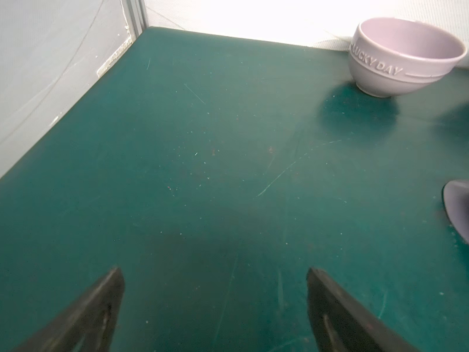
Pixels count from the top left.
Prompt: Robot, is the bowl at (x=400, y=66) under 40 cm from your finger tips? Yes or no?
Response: Yes.

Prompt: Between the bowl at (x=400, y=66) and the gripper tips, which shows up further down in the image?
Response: The gripper tips.

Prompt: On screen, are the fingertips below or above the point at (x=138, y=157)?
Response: Below.

